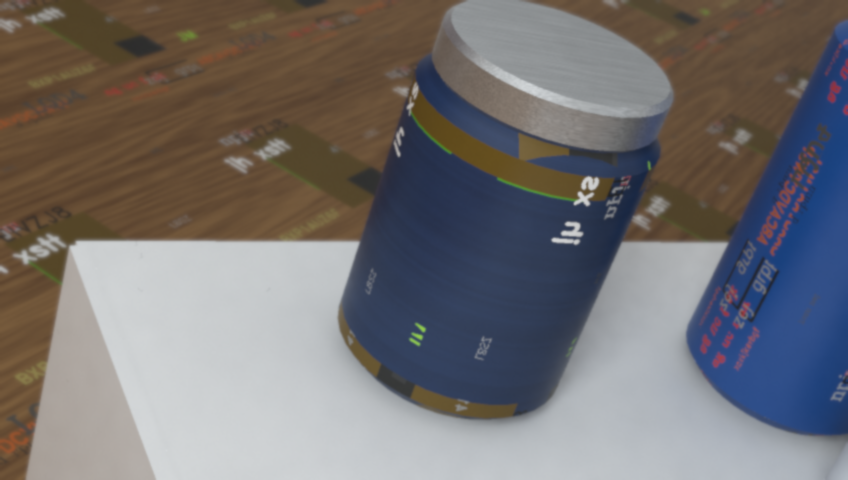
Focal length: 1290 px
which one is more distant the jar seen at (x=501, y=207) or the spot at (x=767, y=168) the spot at (x=767, y=168)
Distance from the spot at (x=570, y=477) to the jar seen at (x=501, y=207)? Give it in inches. about 3.8 in
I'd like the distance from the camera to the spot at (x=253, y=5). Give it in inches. about 56.8 in
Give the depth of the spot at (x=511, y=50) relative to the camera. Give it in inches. about 14.7 in
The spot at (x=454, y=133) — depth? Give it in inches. about 14.5 in
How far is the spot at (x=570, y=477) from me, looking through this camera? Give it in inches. about 16.0 in
